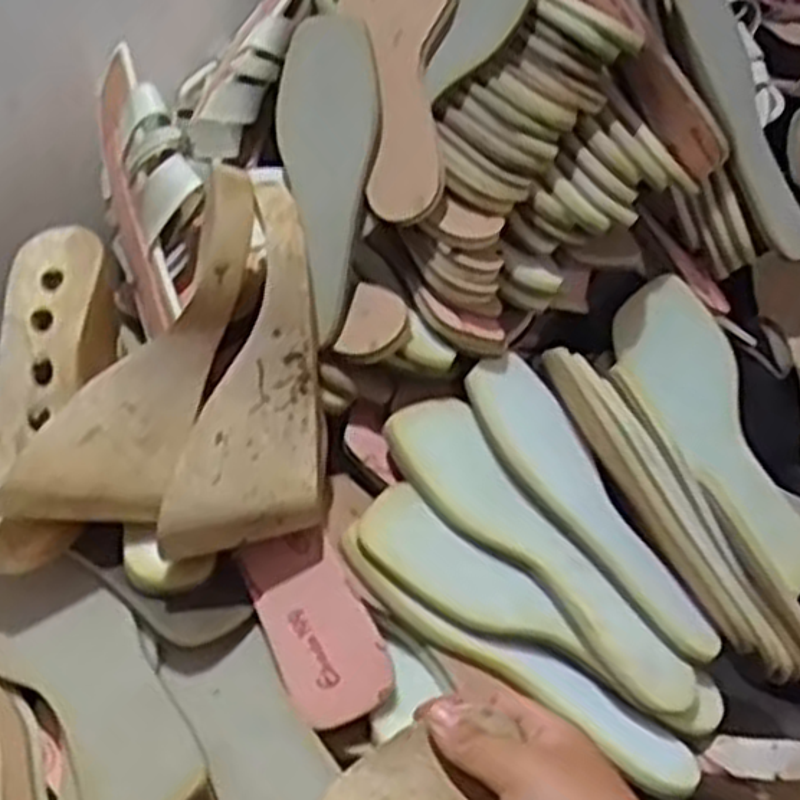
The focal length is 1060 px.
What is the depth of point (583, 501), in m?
0.671
